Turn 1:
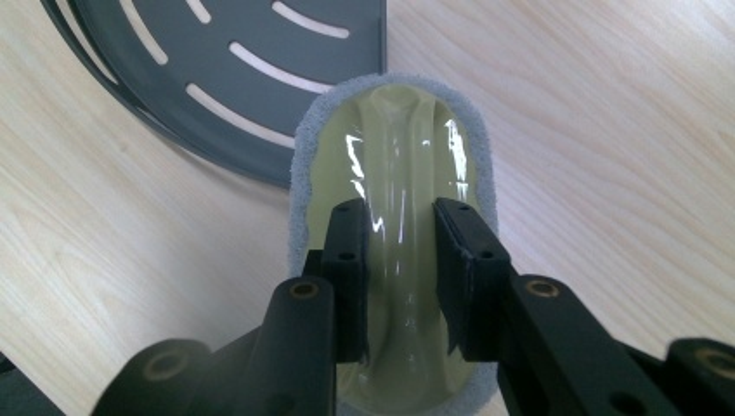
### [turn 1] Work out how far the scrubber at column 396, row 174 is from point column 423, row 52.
180 millimeters

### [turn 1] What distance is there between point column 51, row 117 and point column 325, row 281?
282 millimeters

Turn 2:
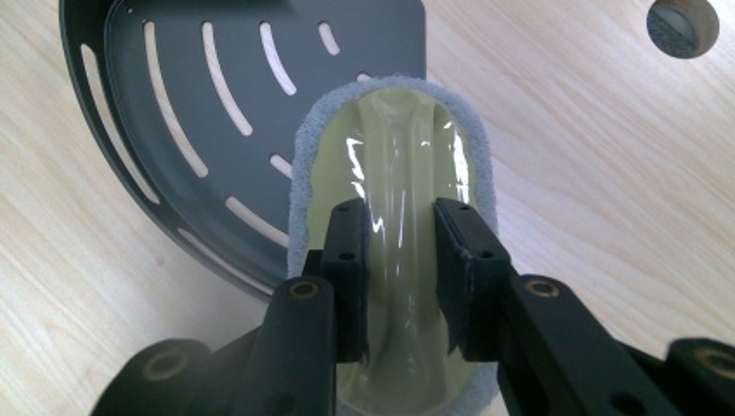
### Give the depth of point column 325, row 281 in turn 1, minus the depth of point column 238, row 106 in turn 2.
-181 millimeters

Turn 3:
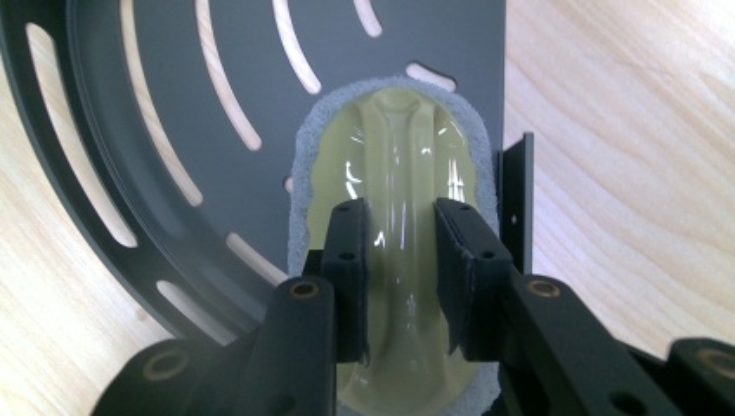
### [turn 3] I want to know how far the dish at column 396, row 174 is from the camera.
101 millimeters

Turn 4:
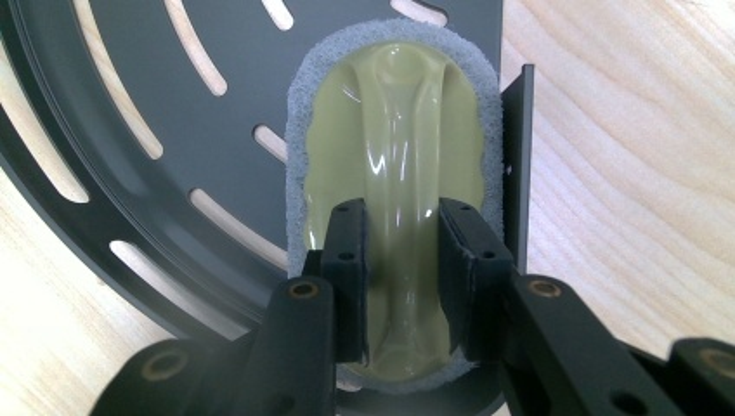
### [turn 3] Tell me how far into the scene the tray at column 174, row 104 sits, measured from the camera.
189 millimeters

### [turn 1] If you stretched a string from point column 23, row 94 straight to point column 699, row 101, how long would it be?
455 millimeters

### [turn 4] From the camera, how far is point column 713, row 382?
52 millimeters

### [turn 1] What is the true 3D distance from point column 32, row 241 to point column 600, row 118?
390 millimeters

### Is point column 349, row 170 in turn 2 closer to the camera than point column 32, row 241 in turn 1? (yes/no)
yes

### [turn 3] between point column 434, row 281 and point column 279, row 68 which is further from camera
point column 279, row 68

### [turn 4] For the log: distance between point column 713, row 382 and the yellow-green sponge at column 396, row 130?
73 millimeters

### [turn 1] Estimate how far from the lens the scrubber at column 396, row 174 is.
105 millimeters

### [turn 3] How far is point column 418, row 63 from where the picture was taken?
183 millimeters

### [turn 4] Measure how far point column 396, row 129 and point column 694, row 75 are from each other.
143 millimeters

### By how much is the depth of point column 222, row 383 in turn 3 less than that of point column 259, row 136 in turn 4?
107 millimeters

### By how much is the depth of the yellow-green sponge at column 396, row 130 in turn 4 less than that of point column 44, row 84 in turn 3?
90 millimeters

